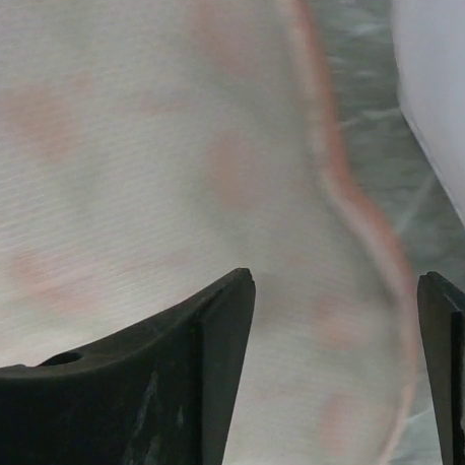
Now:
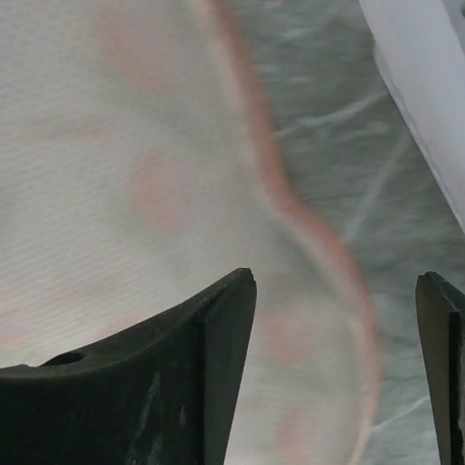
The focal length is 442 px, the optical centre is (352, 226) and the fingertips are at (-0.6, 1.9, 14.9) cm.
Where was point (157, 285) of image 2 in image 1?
[223, 262]
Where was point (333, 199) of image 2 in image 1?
[389, 191]
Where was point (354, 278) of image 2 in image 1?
[402, 269]
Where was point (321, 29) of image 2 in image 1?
[388, 26]
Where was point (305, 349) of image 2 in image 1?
[351, 336]
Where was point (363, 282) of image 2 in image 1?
[410, 274]
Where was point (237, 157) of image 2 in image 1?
[304, 143]
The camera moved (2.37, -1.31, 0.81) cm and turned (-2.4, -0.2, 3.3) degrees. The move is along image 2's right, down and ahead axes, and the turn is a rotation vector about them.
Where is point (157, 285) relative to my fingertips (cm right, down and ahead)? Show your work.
Same point in image 1: (223, 262)
Lens distortion: small
With the camera's turn undone = (223, 262) rotated by (2.4, 0.2, -3.3) degrees = (227, 251)
Parallax in x = 227 − 157 = 70 px
Pixels from centre = 227 − 352 = -125 px
Depth = (focal length × move right − pixels from centre × move ahead) ÷ parallax = (442 × 2.37 − (-125) × 0.81) ÷ 70 = (1047.54 − (-101.25)) ÷ 70 = 1148.79 ÷ 70 = 16.4 cm
Right of the camera = (x − centre x) × depth ÷ focal length = (157 − 352) × 16.4 ÷ 442 = -7.2 cm
Down from the camera = (y − centre y) × depth ÷ focal length = (285 − 226) × 16.4 ÷ 442 = 2.2 cm
Offset = (right, down, depth) − fingertips = (-7.2, 2.2, 16.4) − (-0.6, 1.9, 14.9) = (-6.6, 0.3, 1.5) cm
If I closed now, would that point be between the fingertips? no
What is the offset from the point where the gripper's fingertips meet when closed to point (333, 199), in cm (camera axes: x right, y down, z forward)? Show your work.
Same point in image 1: (389, 191)
Lens distortion: small
With the camera's turn undone = (389, 191) rotated by (2.4, 0.2, -3.3) degrees = (388, 170)
Parallax in x = 388 − 333 = 55 px
Pixels from centre = 388 − 352 = 36 px
Depth = (focal length × move right − pixels from centre × move ahead) ÷ parallax = (442 × 2.37 − 36 × 0.81) ÷ 55 = (1047.54 − 29.16) ÷ 55 = 1018.38 ÷ 55 = 18.5 cm
Right of the camera = (x − centre x) × depth ÷ focal length = (333 − 352) × 18.5 ÷ 442 = -0.8 cm
Down from the camera = (y − centre y) × depth ÷ focal length = (199 − 226) × 18.5 ÷ 442 = -1.1 cm
Offset = (right, down, depth) − fingertips = (-0.8, -1.1, 18.5) − (-0.6, 1.9, 14.9) = (-0.2, -3.0, 3.6) cm
If I closed now, would that point be between the fingertips? no
